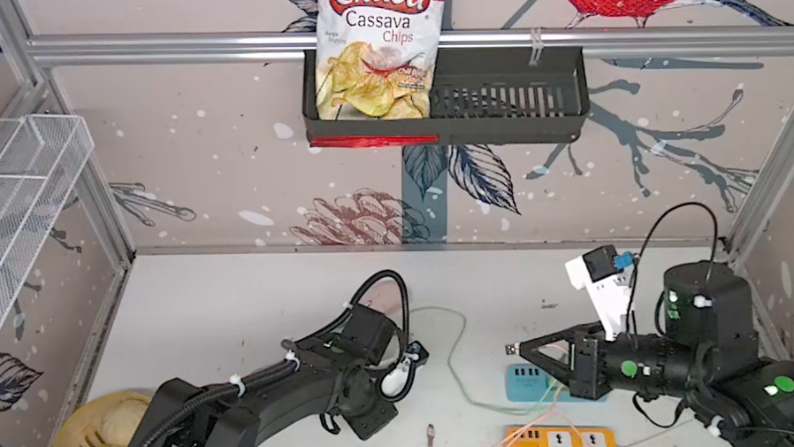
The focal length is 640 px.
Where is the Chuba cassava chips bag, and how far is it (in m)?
(380, 1), 0.845 m
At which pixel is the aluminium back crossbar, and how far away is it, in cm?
(441, 39), 88.8 cm
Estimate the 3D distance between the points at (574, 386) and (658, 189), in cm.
70.9
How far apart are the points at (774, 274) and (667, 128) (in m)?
0.340
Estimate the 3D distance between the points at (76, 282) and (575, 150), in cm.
90.6
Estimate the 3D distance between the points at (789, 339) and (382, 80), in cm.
83.6
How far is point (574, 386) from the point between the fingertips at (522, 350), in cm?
9.1
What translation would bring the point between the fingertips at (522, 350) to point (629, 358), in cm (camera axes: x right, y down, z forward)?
8.4, 0.2, -9.3
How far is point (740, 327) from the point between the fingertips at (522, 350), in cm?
22.6
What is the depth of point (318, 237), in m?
1.261
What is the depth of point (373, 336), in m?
0.799
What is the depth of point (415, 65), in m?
0.877
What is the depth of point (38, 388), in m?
1.012
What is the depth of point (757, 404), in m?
0.508
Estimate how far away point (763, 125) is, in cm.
107.6
